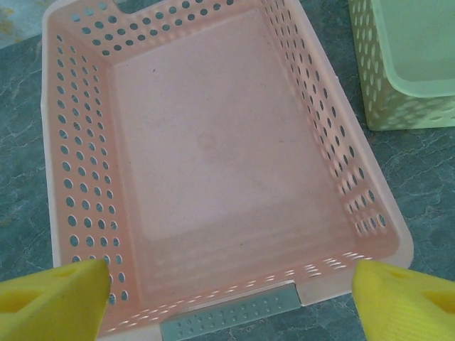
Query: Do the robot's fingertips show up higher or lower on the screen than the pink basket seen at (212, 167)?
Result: Lower.
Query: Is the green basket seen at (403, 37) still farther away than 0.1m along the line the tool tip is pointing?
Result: Yes.
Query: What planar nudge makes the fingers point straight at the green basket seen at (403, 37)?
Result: Right 0.164m; up 0.070m.
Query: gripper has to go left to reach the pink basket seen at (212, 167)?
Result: Yes.
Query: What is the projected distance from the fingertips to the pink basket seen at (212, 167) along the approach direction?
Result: 0.167m.
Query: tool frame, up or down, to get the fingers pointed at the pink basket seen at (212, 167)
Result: Down.
